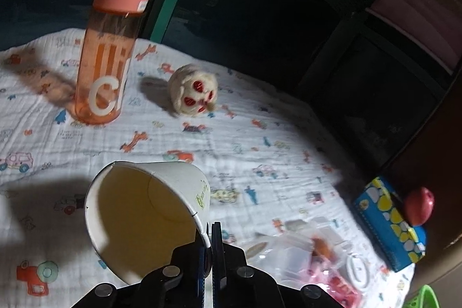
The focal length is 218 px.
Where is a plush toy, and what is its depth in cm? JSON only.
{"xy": [194, 92], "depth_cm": 33.0}
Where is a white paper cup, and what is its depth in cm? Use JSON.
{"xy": [144, 216], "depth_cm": 15.7}
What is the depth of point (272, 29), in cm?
51.7
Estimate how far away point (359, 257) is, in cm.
28.5
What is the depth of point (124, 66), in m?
0.23
